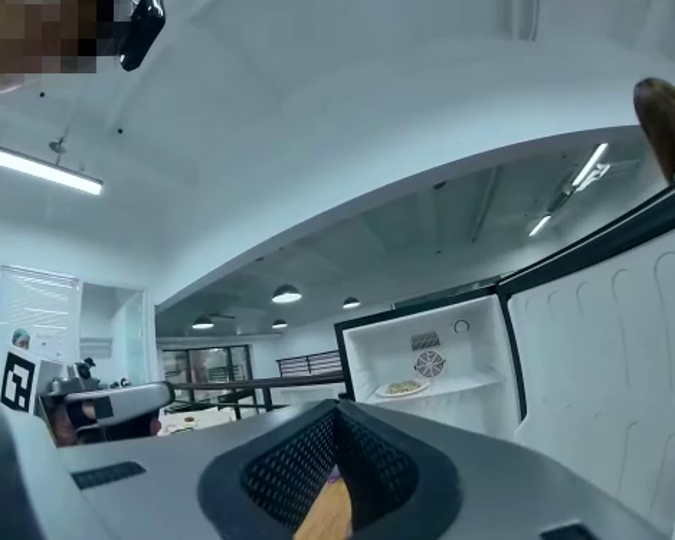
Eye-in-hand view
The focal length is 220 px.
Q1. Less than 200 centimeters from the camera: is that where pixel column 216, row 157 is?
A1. No.

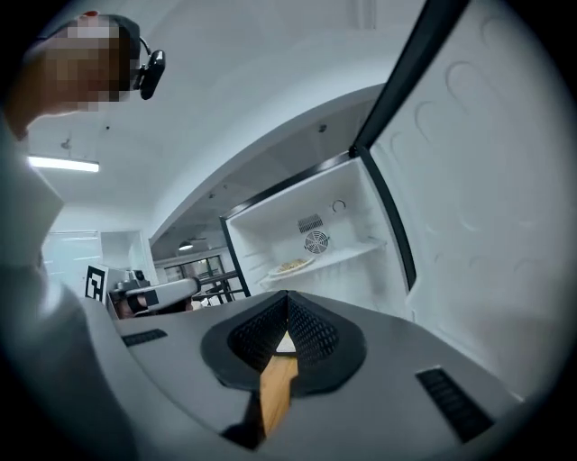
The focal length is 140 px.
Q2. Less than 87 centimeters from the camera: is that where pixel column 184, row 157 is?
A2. No.

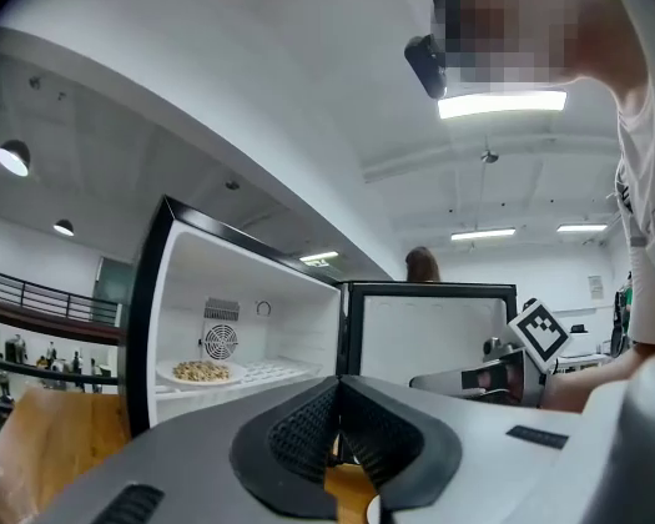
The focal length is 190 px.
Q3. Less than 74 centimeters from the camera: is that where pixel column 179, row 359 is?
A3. Yes.

